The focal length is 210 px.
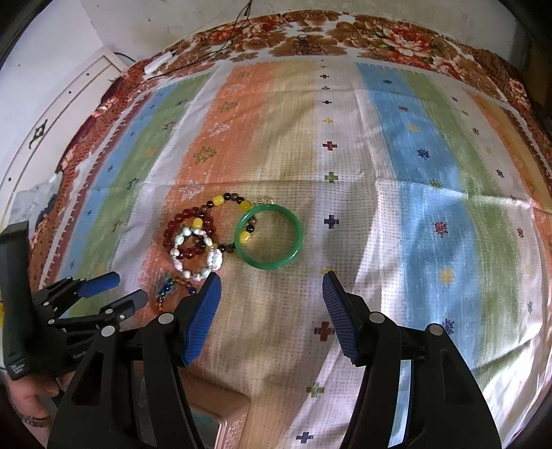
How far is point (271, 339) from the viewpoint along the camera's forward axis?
0.18 meters

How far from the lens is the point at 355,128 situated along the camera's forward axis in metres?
0.28

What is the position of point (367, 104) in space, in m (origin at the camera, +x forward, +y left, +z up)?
(0.302, -0.162, 0.213)

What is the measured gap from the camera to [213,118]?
0.35 metres

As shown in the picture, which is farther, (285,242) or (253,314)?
(285,242)

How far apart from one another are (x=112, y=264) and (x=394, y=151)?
0.45m

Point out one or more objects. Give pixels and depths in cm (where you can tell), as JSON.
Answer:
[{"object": "green bangle", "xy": [269, 238]}, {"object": "striped cloth", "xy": [397, 166], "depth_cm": 23.7}]

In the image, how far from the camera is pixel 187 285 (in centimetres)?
22.1

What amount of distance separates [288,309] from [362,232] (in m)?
0.11

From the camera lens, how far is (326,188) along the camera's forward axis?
24.3cm

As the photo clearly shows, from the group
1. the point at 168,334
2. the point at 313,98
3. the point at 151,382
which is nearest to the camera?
the point at 151,382

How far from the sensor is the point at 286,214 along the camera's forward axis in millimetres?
236

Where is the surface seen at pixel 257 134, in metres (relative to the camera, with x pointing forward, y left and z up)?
(0.308, 0.027, 0.142)

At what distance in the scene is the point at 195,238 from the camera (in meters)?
0.23

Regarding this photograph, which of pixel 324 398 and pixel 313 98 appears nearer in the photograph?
pixel 324 398

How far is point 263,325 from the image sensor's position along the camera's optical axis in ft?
0.63

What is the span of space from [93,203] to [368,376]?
1.681 feet

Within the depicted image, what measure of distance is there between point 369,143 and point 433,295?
213mm
